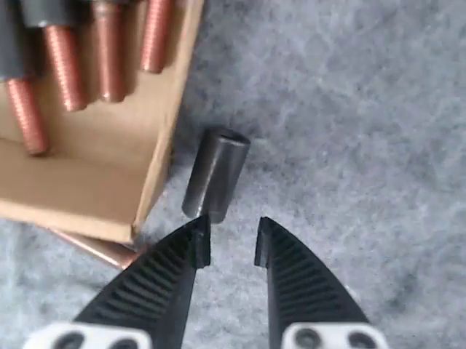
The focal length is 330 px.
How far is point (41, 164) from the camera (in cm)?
13.0
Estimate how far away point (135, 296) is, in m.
0.09
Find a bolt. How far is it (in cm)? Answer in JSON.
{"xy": [103, 249], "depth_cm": 14.4}
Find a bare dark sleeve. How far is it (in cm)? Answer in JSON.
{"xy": [216, 175], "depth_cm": 12.8}
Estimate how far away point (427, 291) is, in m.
0.15
